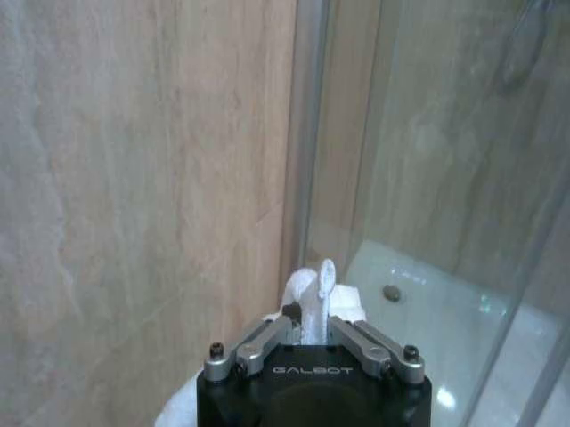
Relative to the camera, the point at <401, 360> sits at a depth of 5 in.
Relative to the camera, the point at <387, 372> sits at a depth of 5 in.
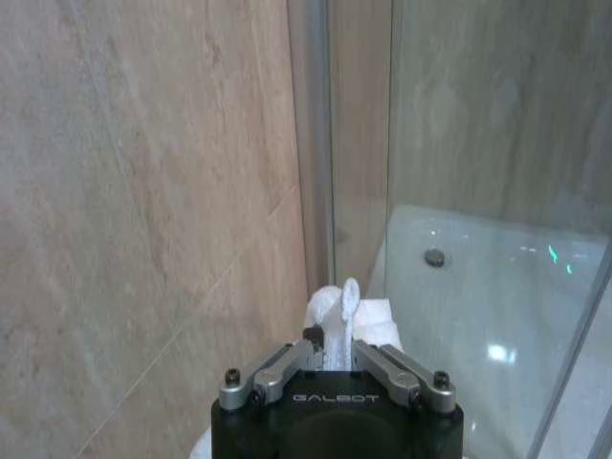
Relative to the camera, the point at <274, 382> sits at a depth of 5 in.
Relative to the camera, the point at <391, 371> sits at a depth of 5 in.
